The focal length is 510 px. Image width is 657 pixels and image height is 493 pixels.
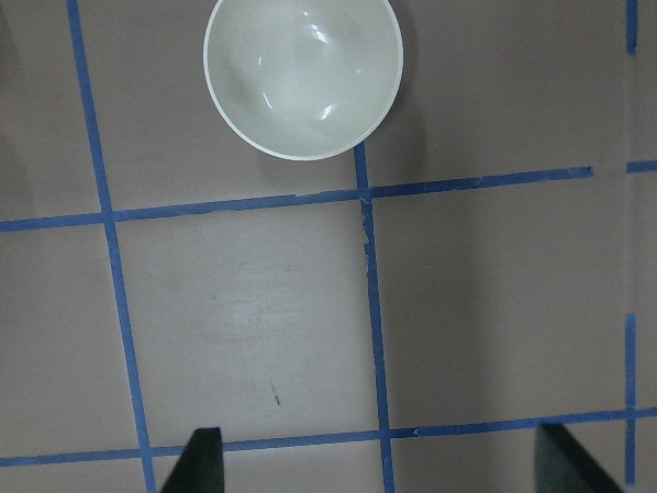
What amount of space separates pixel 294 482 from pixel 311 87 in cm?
38.7

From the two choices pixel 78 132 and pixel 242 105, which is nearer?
pixel 242 105

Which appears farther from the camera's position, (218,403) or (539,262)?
(218,403)

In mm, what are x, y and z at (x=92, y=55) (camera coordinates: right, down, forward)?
(-210, -170, 458)

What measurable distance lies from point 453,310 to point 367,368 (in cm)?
10.0

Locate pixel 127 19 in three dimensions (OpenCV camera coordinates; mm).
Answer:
(-177, -200, 453)

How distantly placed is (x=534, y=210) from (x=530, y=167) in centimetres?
3.9

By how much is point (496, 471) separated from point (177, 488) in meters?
0.474

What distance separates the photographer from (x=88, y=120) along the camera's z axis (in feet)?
1.531

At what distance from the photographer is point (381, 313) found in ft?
1.590

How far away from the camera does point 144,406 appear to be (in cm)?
50.7

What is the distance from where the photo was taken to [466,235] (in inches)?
18.53

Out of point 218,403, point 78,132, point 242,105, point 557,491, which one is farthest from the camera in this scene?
point 218,403

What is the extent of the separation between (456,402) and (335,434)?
124 mm

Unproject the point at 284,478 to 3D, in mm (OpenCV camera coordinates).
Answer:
(-45, 235, 514)

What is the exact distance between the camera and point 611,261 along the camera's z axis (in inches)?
18.49

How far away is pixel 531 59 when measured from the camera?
0.445 meters

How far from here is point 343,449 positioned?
50.7cm

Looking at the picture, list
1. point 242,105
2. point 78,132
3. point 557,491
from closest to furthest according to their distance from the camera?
point 557,491
point 242,105
point 78,132

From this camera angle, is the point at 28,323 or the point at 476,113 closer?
the point at 476,113

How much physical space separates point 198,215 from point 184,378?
0.161m

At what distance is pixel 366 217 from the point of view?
1.548ft

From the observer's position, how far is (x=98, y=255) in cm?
48.5
